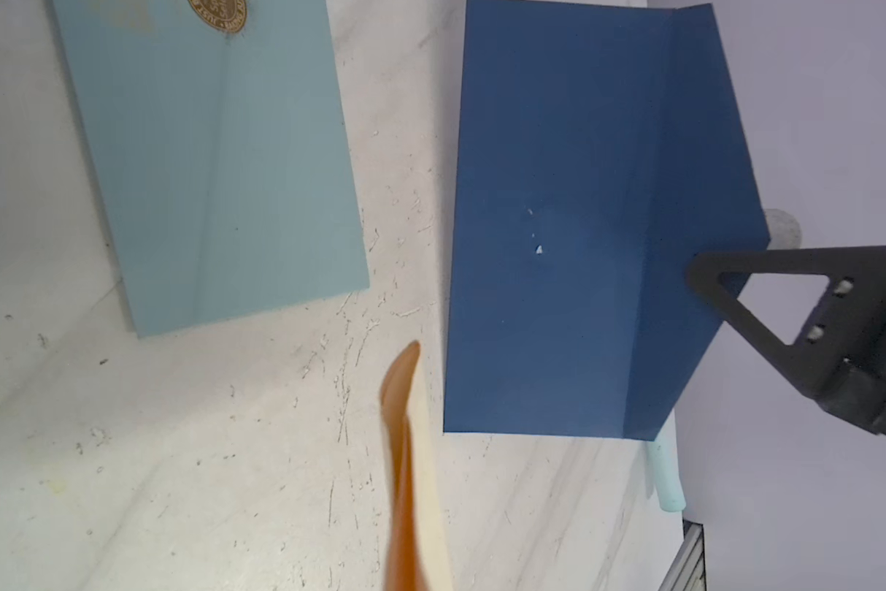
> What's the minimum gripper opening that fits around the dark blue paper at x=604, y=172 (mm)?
About 157 millimetres.
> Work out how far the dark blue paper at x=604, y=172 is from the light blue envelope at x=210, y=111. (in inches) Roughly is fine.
About 8 inches.
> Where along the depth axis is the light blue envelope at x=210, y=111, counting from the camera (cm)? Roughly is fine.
About 19 centimetres.
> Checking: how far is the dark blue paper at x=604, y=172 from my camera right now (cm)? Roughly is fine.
About 27 centimetres.
